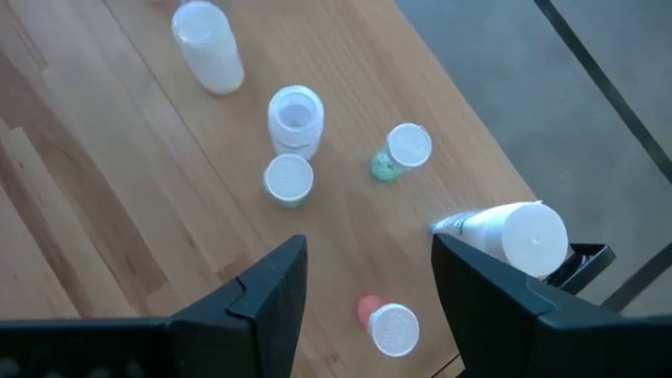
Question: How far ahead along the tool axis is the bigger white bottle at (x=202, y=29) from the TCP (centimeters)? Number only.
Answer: 12

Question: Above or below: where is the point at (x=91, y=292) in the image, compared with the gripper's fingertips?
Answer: below

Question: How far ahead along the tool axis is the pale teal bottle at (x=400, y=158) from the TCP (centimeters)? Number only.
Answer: 9

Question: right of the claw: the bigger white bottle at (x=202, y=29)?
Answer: nope

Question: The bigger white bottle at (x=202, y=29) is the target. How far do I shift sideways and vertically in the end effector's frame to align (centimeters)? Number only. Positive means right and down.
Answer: [-9, -7]

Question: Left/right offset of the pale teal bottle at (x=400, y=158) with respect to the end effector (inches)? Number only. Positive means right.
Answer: 1

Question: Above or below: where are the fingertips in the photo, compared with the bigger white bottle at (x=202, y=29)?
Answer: below

